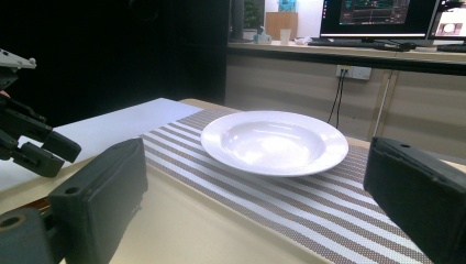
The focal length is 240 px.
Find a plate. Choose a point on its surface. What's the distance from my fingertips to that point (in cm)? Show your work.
Where the fingertips would meet: at (251, 145), depth ≈ 11.2 cm
Plate: at (270, 143), depth ≈ 39.1 cm
Forward = object depth − fingertip depth = 39.1 − 11.2 = 27.9 cm
Right of the fingertips ≈ 5.4 cm
Down from the fingertips ≈ 1.3 cm
Total distance = √(forward² + right² + down²) = √(27.9² + 5.4² + 1.3²) = 28.4 cm
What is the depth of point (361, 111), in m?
1.370
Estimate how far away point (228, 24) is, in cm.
127.8
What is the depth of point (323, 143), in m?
0.350
